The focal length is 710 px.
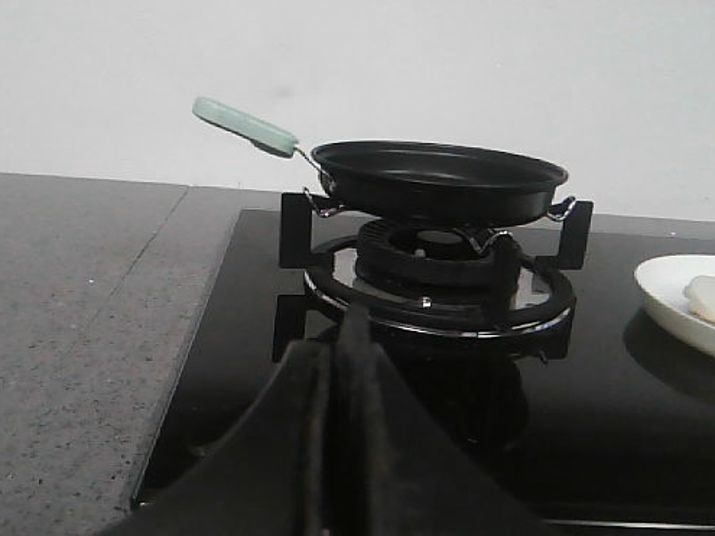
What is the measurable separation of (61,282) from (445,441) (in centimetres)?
42.2

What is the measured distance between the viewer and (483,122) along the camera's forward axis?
0.74 m

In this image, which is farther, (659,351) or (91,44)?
(91,44)

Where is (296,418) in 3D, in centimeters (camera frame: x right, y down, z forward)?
(-0.8, 1.9, 9.3)

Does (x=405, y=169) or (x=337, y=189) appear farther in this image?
(x=405, y=169)

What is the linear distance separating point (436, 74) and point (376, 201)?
35.9 centimetres

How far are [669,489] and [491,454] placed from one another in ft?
0.23

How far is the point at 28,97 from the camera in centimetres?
69.6

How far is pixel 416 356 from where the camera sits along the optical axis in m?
0.39

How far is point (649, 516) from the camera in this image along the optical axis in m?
0.28

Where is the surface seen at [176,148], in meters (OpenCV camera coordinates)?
(-0.187, -0.124, 0.725)

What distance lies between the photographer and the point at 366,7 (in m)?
0.69

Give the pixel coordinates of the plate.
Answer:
(666, 295)

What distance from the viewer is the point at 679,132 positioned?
75.5 centimetres

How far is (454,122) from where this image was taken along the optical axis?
0.73 meters

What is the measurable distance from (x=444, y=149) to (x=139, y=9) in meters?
0.35

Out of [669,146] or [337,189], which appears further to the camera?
[669,146]

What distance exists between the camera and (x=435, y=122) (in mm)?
732
